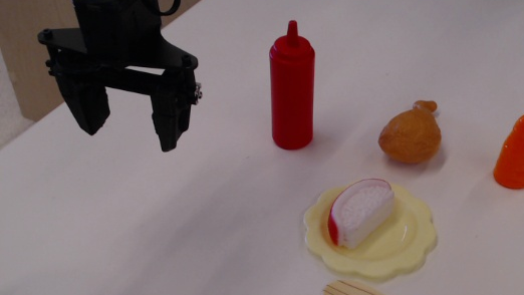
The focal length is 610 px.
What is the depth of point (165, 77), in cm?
36.9
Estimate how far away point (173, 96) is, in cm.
36.8
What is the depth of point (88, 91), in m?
0.401
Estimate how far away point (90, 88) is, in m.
0.403
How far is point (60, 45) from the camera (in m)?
0.367
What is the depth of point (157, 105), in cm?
37.5
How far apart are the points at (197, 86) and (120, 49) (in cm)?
4.8
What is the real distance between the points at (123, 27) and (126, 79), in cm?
4.1
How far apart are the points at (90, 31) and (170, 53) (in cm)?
4.5
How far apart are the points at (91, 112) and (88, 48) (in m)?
0.058
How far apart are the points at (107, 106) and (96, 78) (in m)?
0.042
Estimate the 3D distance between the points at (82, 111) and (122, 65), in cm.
5.6
